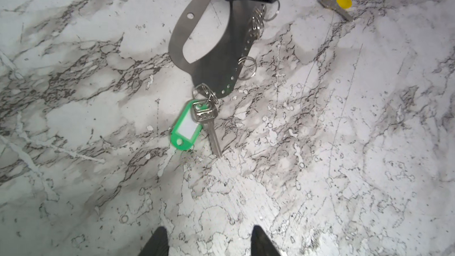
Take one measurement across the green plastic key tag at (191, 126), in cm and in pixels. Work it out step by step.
Real size ≈ 2.3 cm
Edge pixels: (178, 119), (200, 131)
Size in the image = √((200 − 178)² + (131 − 119)²) = 25 px
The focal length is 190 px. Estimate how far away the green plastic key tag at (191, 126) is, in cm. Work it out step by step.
Depth = focal length × real size / size in the image = 190 × 2.3 / 25 = 17.5 cm
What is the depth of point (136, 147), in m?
0.166
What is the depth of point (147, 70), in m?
0.187
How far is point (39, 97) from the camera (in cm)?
16.3
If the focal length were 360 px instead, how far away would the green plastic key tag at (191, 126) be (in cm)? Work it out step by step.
Depth = focal length × real size / size in the image = 360 × 2.3 / 25 = 33.1 cm
